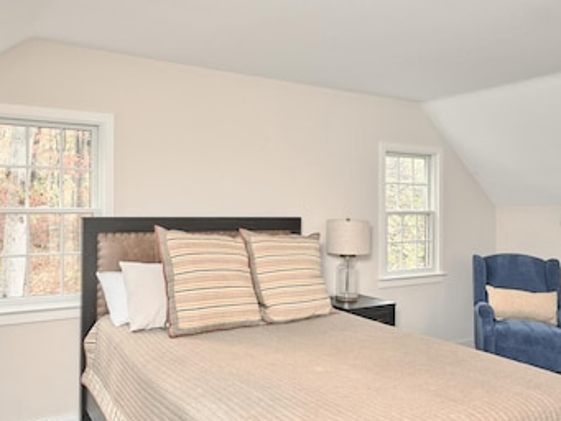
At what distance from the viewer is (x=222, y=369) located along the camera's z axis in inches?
78.0

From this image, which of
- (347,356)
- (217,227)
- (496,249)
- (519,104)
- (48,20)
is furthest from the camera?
(496,249)

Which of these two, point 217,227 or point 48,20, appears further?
point 217,227

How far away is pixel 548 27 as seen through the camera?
302 cm

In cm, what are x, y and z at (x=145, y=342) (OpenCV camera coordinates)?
(-68, 67, 239)

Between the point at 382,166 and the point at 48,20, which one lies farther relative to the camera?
the point at 382,166

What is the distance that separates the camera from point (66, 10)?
2.53 metres

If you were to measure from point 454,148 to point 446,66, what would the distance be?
5.14 feet

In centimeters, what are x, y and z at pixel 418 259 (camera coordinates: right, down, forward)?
(130, 49, 495)

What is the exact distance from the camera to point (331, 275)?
421cm

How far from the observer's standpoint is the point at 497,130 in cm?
468

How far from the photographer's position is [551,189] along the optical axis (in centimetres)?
496

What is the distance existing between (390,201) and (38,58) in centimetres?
317

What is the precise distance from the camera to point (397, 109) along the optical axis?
4.74 m

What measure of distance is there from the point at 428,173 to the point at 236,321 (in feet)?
9.94

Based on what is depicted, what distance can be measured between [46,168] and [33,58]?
0.64m

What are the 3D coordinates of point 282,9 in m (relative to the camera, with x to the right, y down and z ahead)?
(-0.01, -0.98, 2.62)

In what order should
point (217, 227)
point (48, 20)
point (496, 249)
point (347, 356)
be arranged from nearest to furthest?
point (347, 356) → point (48, 20) → point (217, 227) → point (496, 249)

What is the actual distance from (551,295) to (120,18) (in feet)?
13.0

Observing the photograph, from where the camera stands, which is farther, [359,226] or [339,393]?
[359,226]

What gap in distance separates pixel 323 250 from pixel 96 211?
1.88 meters

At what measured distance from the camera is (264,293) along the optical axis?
9.67ft

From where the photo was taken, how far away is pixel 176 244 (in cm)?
279
